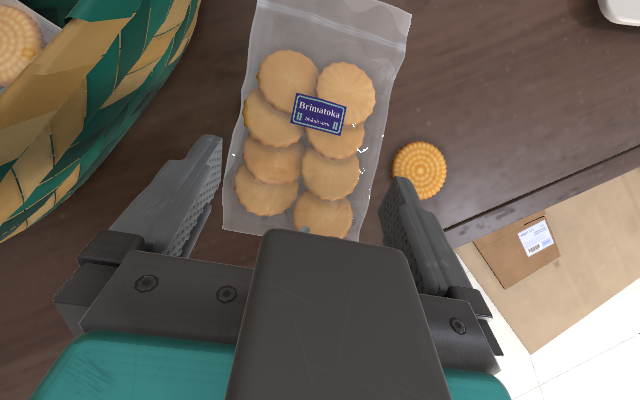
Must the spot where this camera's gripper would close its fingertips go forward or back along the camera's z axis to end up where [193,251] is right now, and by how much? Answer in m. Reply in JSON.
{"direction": "forward", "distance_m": 0.031}

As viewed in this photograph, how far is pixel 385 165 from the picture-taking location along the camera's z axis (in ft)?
0.668

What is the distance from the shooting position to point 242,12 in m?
0.183

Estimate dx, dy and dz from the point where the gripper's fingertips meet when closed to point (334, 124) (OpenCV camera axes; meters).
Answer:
(0.017, -0.037, 0.026)

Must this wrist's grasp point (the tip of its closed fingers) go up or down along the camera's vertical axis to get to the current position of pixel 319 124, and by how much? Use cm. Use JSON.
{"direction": "up", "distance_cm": 3.7}

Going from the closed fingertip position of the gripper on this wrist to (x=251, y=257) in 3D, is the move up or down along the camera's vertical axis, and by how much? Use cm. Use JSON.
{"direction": "down", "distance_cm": 5.3}

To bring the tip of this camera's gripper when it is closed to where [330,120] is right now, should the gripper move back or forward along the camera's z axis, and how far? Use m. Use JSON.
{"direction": "forward", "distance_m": 0.025}

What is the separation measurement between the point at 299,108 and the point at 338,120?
2.7 centimetres

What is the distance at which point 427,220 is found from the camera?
0.127 meters

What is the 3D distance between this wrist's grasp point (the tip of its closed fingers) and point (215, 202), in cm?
7.3

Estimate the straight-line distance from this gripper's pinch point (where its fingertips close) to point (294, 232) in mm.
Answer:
103

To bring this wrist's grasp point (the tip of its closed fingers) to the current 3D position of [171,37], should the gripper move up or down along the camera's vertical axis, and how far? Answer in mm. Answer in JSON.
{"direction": "up", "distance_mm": 61}

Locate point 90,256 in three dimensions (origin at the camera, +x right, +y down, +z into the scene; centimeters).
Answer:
(-6.1, 1.5, 7.3)

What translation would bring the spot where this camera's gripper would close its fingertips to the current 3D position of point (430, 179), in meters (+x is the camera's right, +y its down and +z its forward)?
(0.089, -0.002, 0.046)

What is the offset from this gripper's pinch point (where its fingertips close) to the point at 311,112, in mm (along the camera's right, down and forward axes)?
(2, -45, 23)

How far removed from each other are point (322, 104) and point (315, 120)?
0.011 meters

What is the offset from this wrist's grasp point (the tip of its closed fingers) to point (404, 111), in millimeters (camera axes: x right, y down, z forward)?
(69, -52, 45)

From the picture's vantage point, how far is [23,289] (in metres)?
0.176

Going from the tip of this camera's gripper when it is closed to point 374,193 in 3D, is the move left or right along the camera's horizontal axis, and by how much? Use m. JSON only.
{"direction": "right", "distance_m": 0.047}

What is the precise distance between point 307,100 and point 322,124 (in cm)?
1.8
